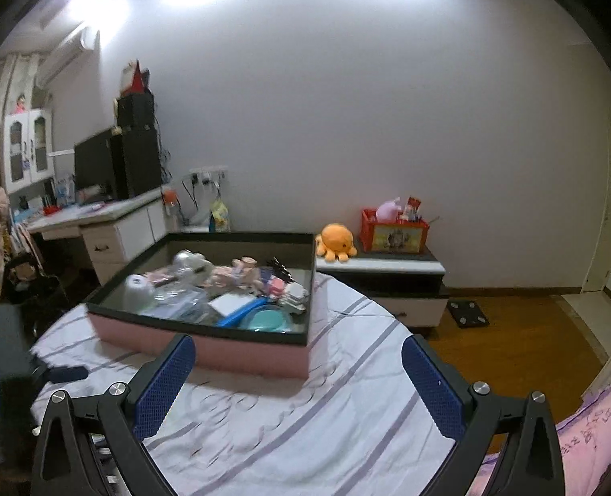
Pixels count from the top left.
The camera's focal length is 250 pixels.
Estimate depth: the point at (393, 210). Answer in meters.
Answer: 1.128 m
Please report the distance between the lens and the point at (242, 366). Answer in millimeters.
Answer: 206 mm
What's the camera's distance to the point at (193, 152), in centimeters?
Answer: 122.3 cm
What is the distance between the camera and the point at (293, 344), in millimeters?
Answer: 192 mm
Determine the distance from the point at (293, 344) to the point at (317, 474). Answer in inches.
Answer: 4.3 in
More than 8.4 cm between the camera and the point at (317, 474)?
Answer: yes
